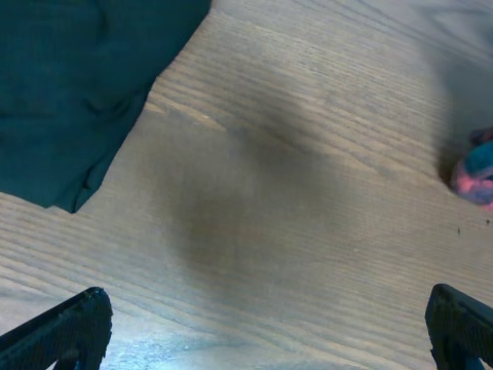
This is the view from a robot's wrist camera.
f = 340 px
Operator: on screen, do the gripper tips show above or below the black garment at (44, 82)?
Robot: below
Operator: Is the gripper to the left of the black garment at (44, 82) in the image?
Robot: no
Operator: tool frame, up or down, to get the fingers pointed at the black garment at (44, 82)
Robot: up
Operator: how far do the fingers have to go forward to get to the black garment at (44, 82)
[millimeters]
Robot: 209
